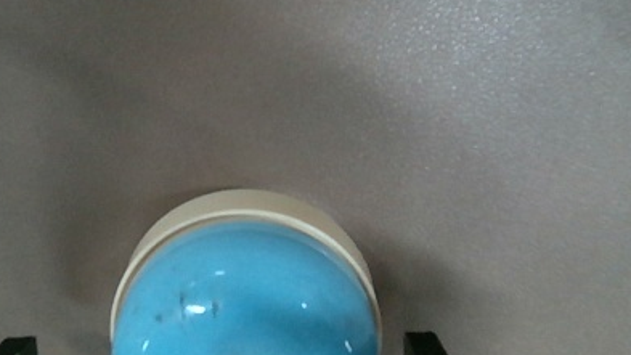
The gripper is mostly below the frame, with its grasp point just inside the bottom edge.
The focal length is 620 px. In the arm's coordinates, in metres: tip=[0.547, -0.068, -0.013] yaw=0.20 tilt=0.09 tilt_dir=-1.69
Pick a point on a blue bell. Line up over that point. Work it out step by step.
Blue bell: pixel (238, 342)
Where the gripper would land: (221, 346)
Offset right in the image ≈ 0.007 m
Offset up in the image ≈ 0.026 m
Image right, in the arm's axes = (cos(yaw), sin(yaw)) = (cos(0.20), sin(0.20)) = (0.980, 0.199)
Image up, in the arm's axes = (-sin(yaw), cos(yaw)) = (-0.199, 0.980)
Move = offset right × image right + offset up × image up = 0.007 × (0.980, 0.199) + 0.026 × (-0.199, 0.980) = (0.002, 0.027) m
Target = tip + move = (0.547, -0.068) + (0.002, 0.027) = (0.549, -0.041) m
Distance to move = √(0.002² + 0.027²) = 0.027 m
Lined up to begin with (within 0.02 m)? 0.027 ≥ 0.02, so no
